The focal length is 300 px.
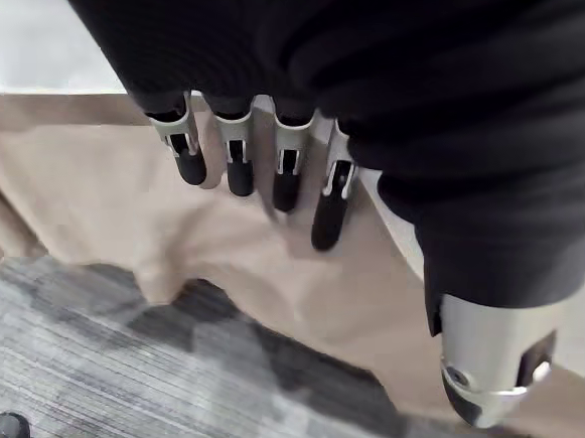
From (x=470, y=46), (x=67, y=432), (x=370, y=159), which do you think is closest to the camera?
(x=470, y=46)

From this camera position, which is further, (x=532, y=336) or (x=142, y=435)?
(x=142, y=435)

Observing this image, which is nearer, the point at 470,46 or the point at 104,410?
the point at 470,46

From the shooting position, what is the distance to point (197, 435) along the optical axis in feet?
1.39

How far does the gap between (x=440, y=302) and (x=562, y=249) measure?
1.07 inches

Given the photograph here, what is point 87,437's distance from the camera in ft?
1.32

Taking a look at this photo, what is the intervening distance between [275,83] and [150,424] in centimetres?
50.7

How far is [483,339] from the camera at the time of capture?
6.5cm

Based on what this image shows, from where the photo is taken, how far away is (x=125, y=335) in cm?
44.8

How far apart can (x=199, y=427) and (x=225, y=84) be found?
0.50 m

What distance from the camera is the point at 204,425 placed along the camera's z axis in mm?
430

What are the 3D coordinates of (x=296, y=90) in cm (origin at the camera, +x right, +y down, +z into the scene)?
(0.1, -3.2, 7.7)

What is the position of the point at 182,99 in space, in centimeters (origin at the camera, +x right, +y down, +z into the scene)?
(-4.4, -4.8, 12.7)

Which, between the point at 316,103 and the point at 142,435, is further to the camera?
the point at 142,435

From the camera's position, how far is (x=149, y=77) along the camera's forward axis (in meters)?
0.09

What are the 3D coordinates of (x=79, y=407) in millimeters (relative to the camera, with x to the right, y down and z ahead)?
(-290, 256, 411)

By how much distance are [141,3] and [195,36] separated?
1.1cm

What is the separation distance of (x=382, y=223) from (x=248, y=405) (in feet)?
1.36

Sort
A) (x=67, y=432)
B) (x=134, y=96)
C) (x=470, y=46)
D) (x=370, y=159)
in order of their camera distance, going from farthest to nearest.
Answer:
(x=67, y=432) → (x=134, y=96) → (x=370, y=159) → (x=470, y=46)

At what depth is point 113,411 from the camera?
0.42 m

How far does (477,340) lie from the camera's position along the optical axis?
67mm

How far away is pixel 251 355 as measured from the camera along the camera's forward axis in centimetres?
46.9
